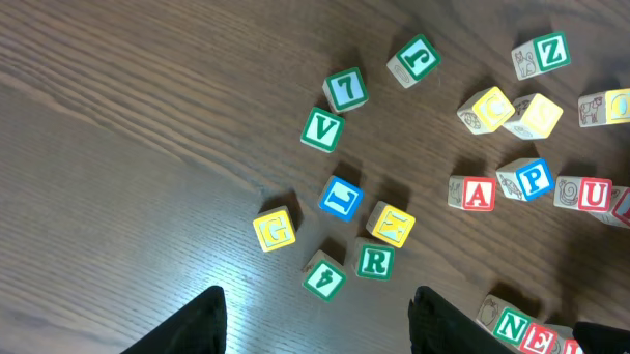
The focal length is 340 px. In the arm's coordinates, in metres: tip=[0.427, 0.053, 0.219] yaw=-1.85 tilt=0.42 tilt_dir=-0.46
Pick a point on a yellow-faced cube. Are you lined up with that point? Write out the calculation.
Yellow-faced cube: at (273, 223)
Where the gripper would land: (295, 210)
Offset right in the image ≈ -0.020 m
Offset up in the image ≈ -0.007 m
Image right, in the arm's axes = (cos(yaw), sin(yaw)) = (cos(-1.85), sin(-1.85)) = (-0.276, -0.961)
Image up, in the arm's axes = (-sin(yaw), cos(yaw)) = (0.961, -0.276)
Move = offset right × image right + offset up × image up = -0.020 × (-0.276, -0.961) + (-0.007) × (0.961, -0.276) = (-0.001, 0.021) m
Goal = tip + move = (0.427, 0.053) + (-0.001, 0.021) = (0.426, 0.074) m
Distance to move = √((-0.001)² + 0.021²) = 0.021 m
Lined up (within 0.02 m)? 0.021 ≥ 0.02, so no
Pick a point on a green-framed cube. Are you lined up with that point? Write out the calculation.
Green-framed cube: at (325, 124)
Where the gripper would land: (295, 210)
Offset right in the image ≈ 0.025 m
Offset up in the image ≈ 0.078 m
Image right, in the arm's axes = (cos(yaw), sin(yaw)) = (cos(-1.85), sin(-1.85)) = (-0.276, -0.961)
Image up, in the arm's axes = (-sin(yaw), cos(yaw)) = (0.961, -0.276)
Move = offset right × image right + offset up × image up = 0.025 × (-0.276, -0.961) + 0.078 × (0.961, -0.276) = (0.068, -0.046) m
Goal = tip + move = (0.427, 0.053) + (0.068, -0.046) = (0.495, 0.007) m
Distance to move = √(0.068² + (-0.046)²) = 0.082 m
Lined up (within 0.02 m)? 0.082 ≥ 0.02, so no
